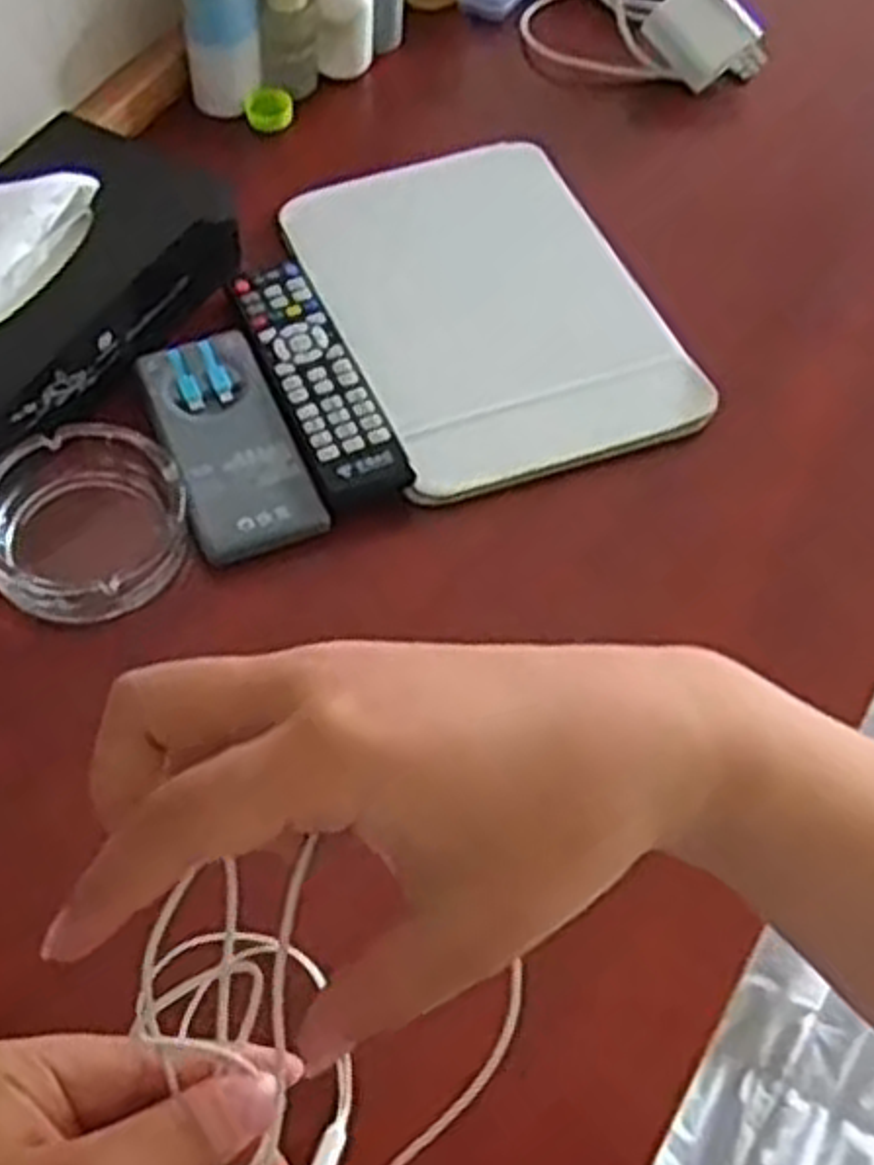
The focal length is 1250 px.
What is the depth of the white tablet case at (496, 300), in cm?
72.7
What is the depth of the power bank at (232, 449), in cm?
66.5
